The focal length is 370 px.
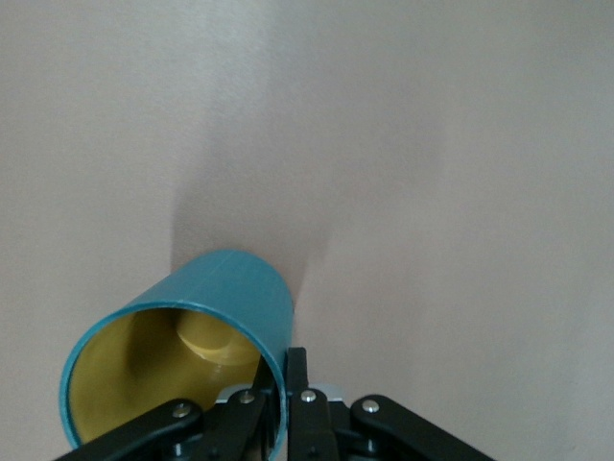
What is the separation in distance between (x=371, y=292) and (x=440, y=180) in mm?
81

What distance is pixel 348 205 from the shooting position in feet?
0.728

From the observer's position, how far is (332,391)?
13.5 cm

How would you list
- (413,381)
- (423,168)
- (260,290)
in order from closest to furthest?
(260,290) < (423,168) < (413,381)

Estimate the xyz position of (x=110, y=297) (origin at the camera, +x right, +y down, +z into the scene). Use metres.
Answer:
(-0.117, 0.038, 0.218)

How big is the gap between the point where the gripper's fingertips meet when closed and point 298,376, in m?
0.032

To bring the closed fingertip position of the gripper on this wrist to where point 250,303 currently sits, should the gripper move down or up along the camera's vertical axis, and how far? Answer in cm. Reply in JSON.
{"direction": "up", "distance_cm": 3.2}

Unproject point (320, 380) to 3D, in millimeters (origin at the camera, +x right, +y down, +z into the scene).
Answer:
(8, 96, 238)

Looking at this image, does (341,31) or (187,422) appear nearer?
(187,422)

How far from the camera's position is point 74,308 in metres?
0.217

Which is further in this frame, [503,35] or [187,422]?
[503,35]

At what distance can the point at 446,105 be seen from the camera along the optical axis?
217 millimetres

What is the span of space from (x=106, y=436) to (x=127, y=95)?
17.1cm

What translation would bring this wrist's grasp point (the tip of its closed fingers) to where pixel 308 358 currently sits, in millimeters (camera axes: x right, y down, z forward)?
(10, 21, 71)

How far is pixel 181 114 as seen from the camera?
205 mm

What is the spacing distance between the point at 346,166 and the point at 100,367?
0.157 m

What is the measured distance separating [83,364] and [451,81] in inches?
9.01

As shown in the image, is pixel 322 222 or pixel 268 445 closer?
pixel 268 445

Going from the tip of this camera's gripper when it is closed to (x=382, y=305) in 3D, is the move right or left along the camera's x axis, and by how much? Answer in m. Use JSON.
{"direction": "right", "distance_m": 0.057}

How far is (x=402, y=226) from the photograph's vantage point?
0.227 metres

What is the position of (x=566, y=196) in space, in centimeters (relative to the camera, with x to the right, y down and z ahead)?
(16.4, -2.3, 23.4)

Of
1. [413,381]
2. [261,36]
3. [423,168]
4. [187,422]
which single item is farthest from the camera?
[413,381]

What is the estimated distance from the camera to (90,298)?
0.217 meters

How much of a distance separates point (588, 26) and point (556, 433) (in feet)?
0.880

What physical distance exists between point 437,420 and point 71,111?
0.295 meters

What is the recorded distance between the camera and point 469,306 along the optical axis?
9.45 inches

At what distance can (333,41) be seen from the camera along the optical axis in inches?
8.11
